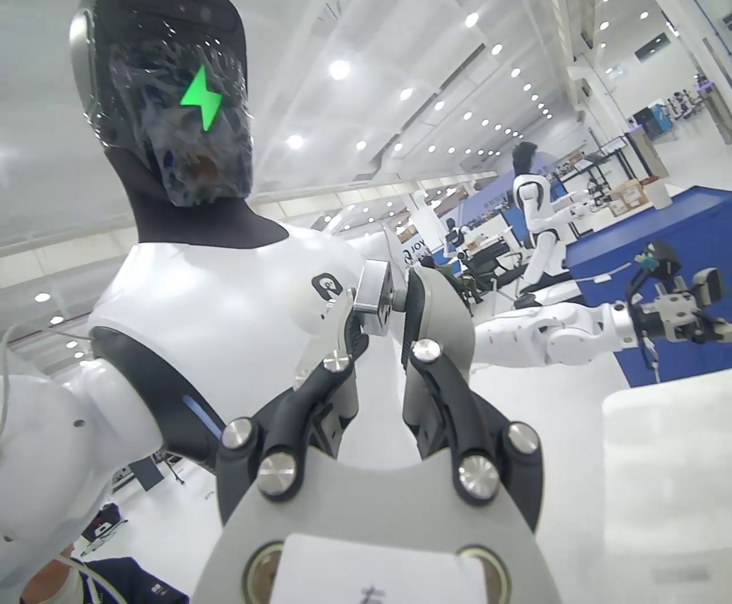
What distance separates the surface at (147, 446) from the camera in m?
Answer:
Around 0.217 meters.
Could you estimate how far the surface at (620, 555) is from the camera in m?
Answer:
Around 0.343 meters.
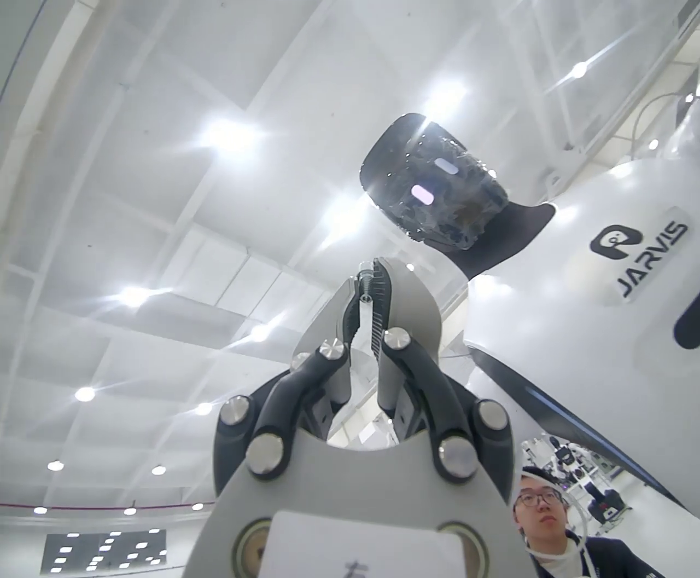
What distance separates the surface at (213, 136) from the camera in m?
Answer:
Around 3.127 meters.
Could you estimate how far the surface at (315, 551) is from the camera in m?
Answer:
Around 0.043 meters.
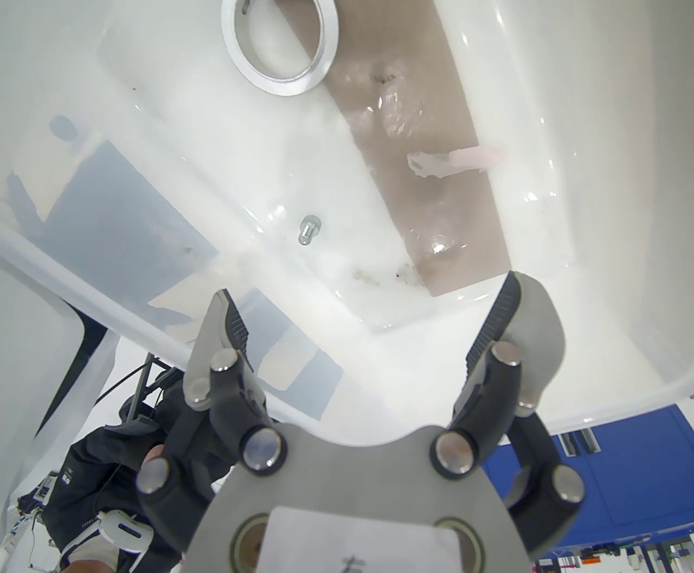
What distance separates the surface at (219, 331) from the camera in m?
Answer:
Around 0.095 meters.
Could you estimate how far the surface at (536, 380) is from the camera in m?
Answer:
Around 0.076 meters.
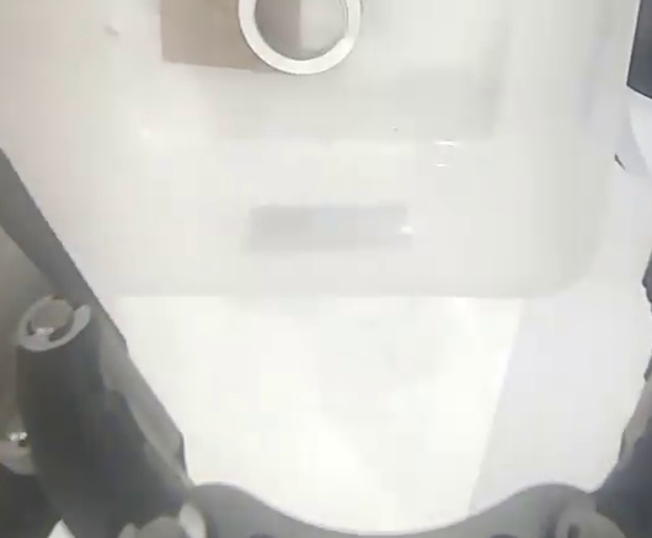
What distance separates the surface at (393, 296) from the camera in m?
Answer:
Around 0.316 meters.
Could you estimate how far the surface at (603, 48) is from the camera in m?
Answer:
Around 0.230 meters.
